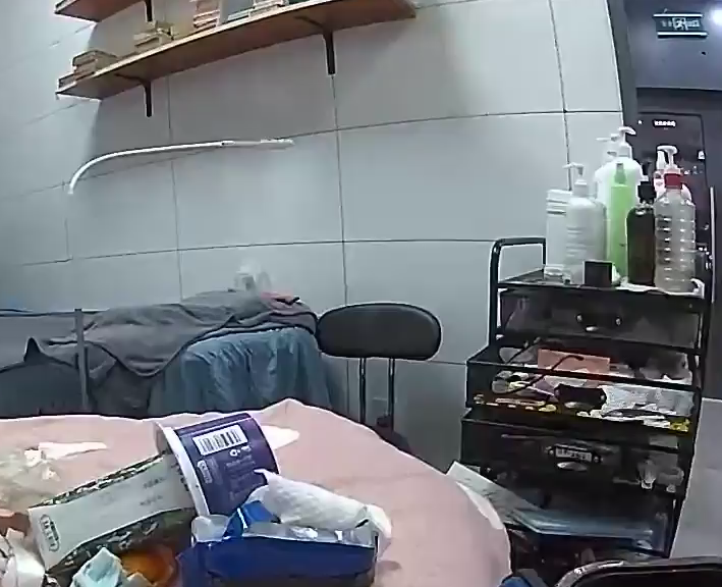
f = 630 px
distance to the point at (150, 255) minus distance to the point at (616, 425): 1.24 m.
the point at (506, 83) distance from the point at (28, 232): 1.95 m.
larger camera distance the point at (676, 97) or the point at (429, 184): The point at (676, 97).
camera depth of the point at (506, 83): 1.42 m.
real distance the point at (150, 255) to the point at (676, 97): 3.76 m.
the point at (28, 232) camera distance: 2.33 m.
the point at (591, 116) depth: 1.34 m.
